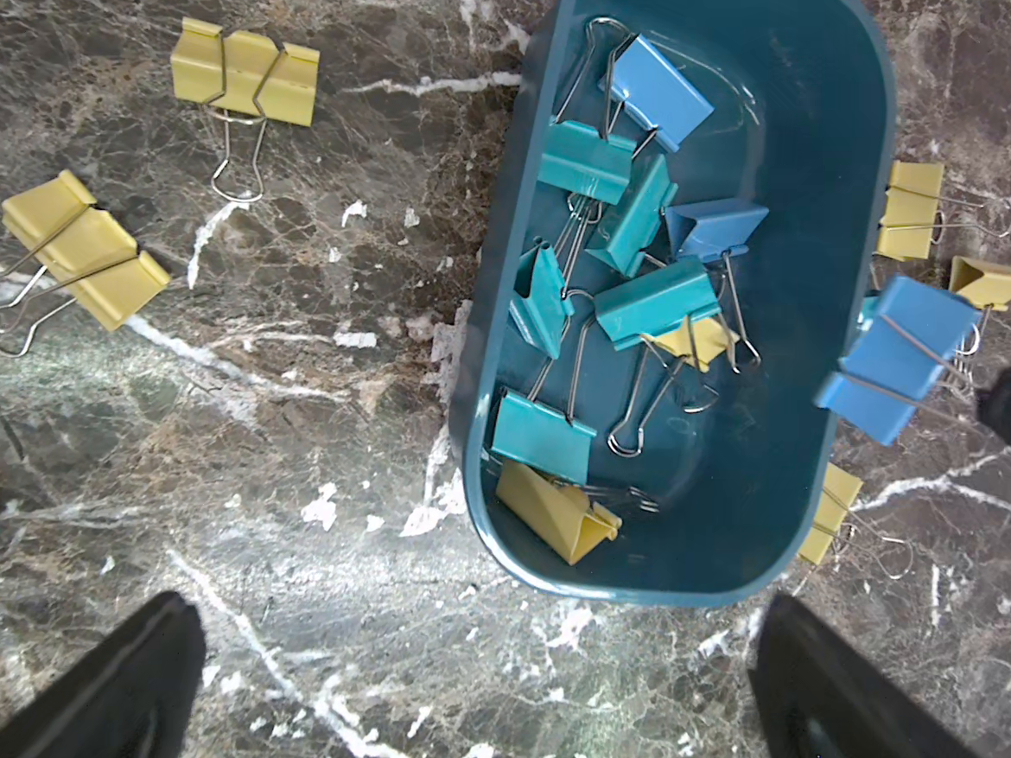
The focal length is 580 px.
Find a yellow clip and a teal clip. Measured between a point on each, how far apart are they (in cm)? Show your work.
Yellow clip: pixel (564, 518), depth ≈ 22.5 cm
Teal clip: pixel (645, 305), depth ≈ 26.2 cm
Offset in the image plane ≈ 8.7 cm
Depth offset = 26.2 - 22.5 = 3.7 cm
Total distance = √(offset in the image plane² + depth offset²) = √(8.7² + 3.7²) = 9.5 cm
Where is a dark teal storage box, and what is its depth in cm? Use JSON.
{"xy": [778, 42], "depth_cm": 26.7}
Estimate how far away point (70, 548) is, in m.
0.22
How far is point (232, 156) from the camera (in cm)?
23.0
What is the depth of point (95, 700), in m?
0.07
